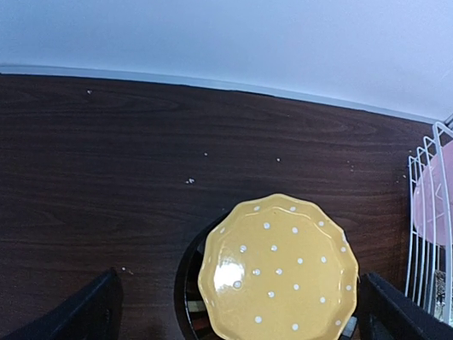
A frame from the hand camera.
Q: what's the side-to-side gap from the fingers to the yellow dotted plate near (279, 272)
Give it in inches. A rough figure will do.
A: 2 right
Q: How far to go forward till I'm level with the yellow dotted plate near (279, 272), in inches? A rough figure will do. Leave out the unit.
A: 6
